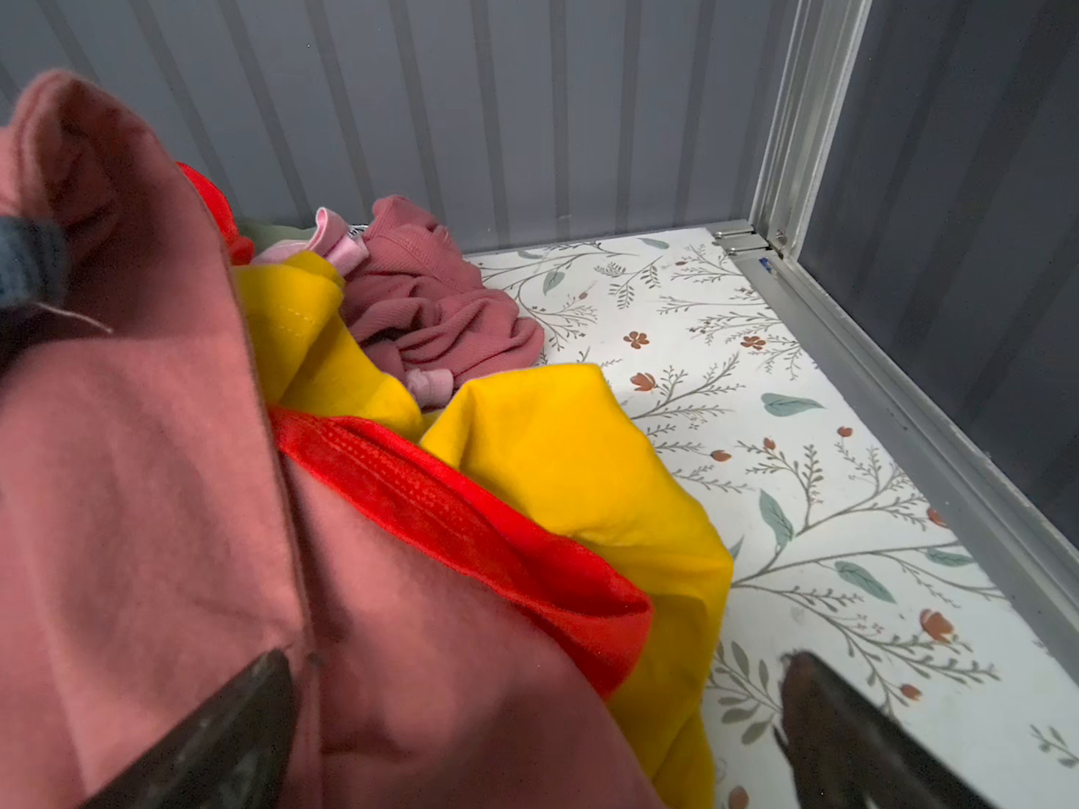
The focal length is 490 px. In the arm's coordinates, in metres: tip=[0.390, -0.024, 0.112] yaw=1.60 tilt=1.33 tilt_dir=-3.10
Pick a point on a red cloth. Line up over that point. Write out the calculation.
Red cloth: at (395, 482)
Going straight down, the gripper lands at: (538, 721)
Offset right in the image: about -0.036 m
Offset up in the image: about 0.044 m
Image right, in the arm's axes = (cos(yaw), sin(yaw)) = (cos(1.60), sin(1.60)) = (-0.029, 1.000)
Image up, in the arm's axes = (-sin(yaw), cos(yaw)) = (-1.000, -0.029)
Move = offset right * image right + offset up * image up = -0.036 * (-0.029, 1.000) + 0.044 * (-1.000, -0.029) = (-0.043, -0.037) m
New position = tip + move = (0.390, -0.024) + (-0.043, -0.037) = (0.347, -0.061) m
Distance to move = sqrt((-0.043)^2 + (-0.037)^2) = 0.057 m
Lined up before the move (within 0.02 m)? 0.057 >= 0.02, so no
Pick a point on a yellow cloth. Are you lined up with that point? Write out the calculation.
Yellow cloth: at (536, 433)
Going straight down, the gripper lands at: (538, 721)
Offset right in the image: about 0.000 m
Offset up in the image: about 0.069 m
Image right, in the arm's axes = (cos(yaw), sin(yaw)) = (cos(1.60), sin(1.60)) = (-0.029, 1.000)
Image up, in the arm's axes = (-sin(yaw), cos(yaw)) = (-1.000, -0.029)
Move = offset right * image right + offset up * image up = 0.000 * (-0.029, 1.000) + 0.069 * (-1.000, -0.029) = (-0.069, -0.002) m
New position = tip + move = (0.390, -0.024) + (-0.069, -0.002) = (0.321, -0.026) m
Distance to move = sqrt((-0.069)^2 + (-0.002)^2) = 0.069 m
Lined up (within 0.02 m)? 0.069 >= 0.02, so no
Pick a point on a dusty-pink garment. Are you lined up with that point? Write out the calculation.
Dusty-pink garment: at (97, 558)
Going straight down, the gripper lands at: (538, 721)
Offset right in the image: about -0.080 m
Offset up in the image: about 0.013 m
Image right, in the arm's axes = (cos(yaw), sin(yaw)) = (cos(1.60), sin(1.60)) = (-0.029, 1.000)
Image up, in the arm's axes = (-sin(yaw), cos(yaw)) = (-1.000, -0.029)
Move = offset right * image right + offset up * image up = -0.080 * (-0.029, 1.000) + 0.013 * (-1.000, -0.029) = (-0.011, -0.080) m
New position = tip + move = (0.390, -0.024) + (-0.011, -0.080) = (0.379, -0.104) m
Distance to move = sqrt((-0.011)^2 + (-0.080)^2) = 0.081 m
Lined up (within 0.02 m)? 0.081 >= 0.02, so no
